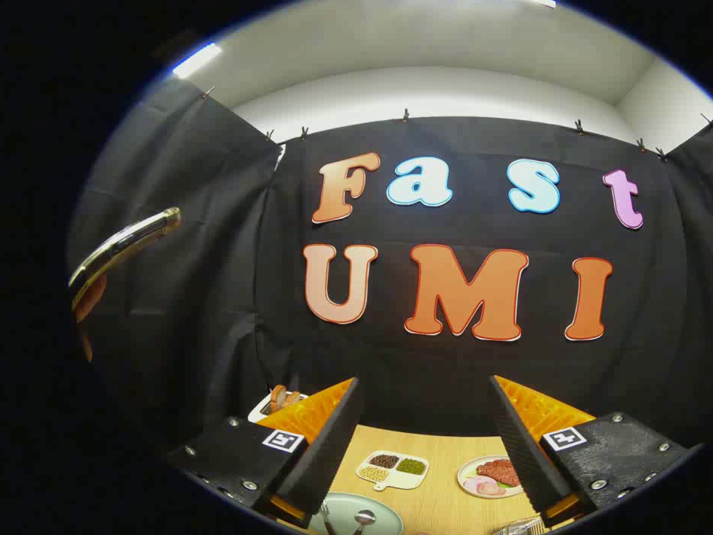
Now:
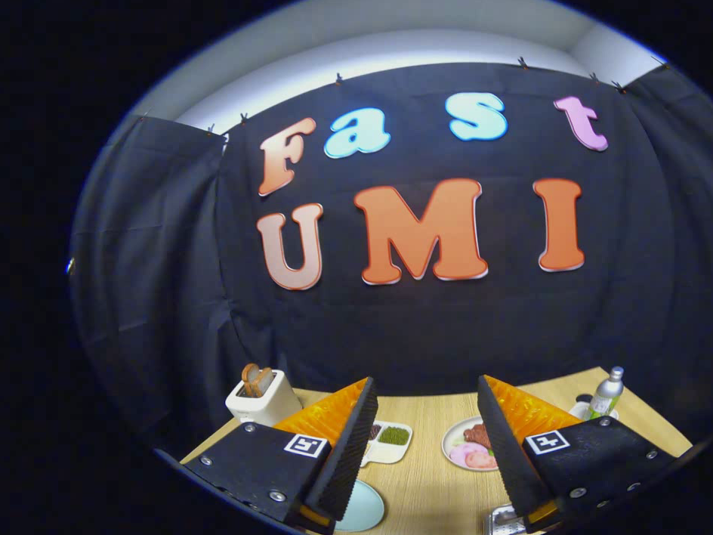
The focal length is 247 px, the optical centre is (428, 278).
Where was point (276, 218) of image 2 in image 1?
[326, 249]
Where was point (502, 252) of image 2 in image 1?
[535, 320]
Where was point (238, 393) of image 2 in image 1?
[261, 410]
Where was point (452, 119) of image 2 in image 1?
[512, 187]
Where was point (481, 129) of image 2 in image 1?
[536, 201]
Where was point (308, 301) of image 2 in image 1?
[341, 334]
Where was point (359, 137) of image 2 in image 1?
[423, 187]
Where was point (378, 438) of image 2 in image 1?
[396, 467]
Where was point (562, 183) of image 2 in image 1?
[597, 262]
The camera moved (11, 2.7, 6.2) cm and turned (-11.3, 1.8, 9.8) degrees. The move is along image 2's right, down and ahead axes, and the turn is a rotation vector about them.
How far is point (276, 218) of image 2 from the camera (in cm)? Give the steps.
In image 1: (326, 249)
Lens distortion: too large to triangulate
Depth by eye ≈ 73.0 cm
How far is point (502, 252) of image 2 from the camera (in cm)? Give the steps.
In image 1: (535, 320)
Lens distortion: too large to triangulate
Depth by eye ≈ 65.0 cm
